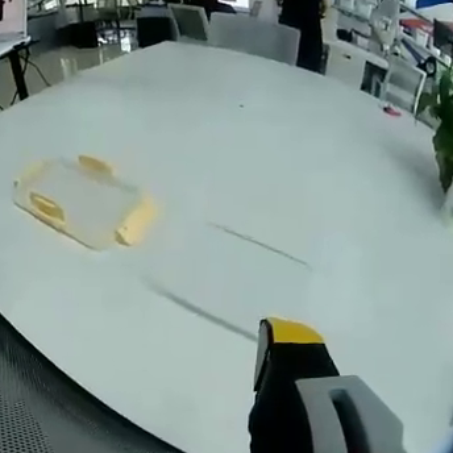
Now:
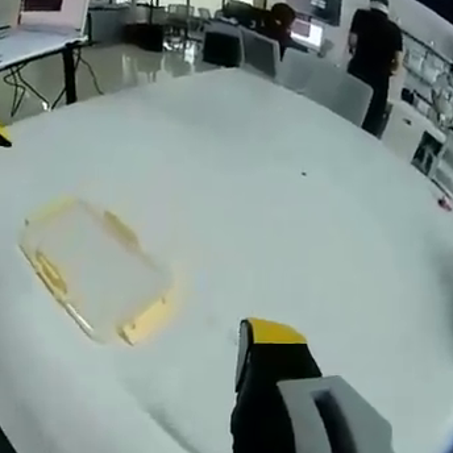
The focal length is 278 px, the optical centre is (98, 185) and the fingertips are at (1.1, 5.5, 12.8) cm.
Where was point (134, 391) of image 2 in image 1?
[140, 279]
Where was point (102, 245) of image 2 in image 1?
[83, 183]
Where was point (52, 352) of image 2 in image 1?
[62, 269]
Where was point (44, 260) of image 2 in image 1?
[39, 198]
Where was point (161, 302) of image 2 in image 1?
[144, 208]
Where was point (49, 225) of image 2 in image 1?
[37, 179]
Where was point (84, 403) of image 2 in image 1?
[102, 301]
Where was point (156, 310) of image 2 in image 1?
[141, 214]
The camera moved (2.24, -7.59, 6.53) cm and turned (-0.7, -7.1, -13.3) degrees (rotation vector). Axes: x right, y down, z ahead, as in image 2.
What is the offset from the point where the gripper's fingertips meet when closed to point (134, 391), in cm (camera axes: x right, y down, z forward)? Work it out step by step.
Match in image 1: (140, 279)
Lens distortion: too large to triangulate
Depth by eye ≈ 19.1 cm
Right of the camera ≈ 3.1 cm
Down from the camera ≈ 17.9 cm
From the fingertips = (right, down, depth) - fingertips = (3.1, 17.9, 19.1) - (1.1, 5.5, 12.8) = (2.0, 12.4, 6.3) cm
Between the fingers? no
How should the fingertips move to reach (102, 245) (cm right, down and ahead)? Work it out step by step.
Match in image 1: (83, 183)
Lens distortion: small
Without the rotation = (83, 183) rotated by (0.7, 7.1, 13.3) degrees = (118, 180)
Shift in y = 180 - 245 = -65 px
Pixels from centre = 180 - 185 = -5 px
Depth = (focal length × move down - pixels from centre × move ahead) / shift = (278 × (-7.59) - (-5) × 6.53) / (-65) = (-2110.02 - (-32.65)) / (-65) = -2077.37 / (-65) = 32.0 cm
Right of the camera = (x - centre x) × depth / focal length = (102 - 98) × 32.0 / 278 = 0.5 cm
Down from the camera = (y - centre y) × depth / focal length = (245 - 185) × 32.0 / 278 = 6.9 cm
From the fingertips = (right, down, depth) - fingertips = (0.5, 6.9, 32.0) - (1.1, 5.5, 12.8) = (-0.6, 1.4, 19.2) cm
Between the fingers? no
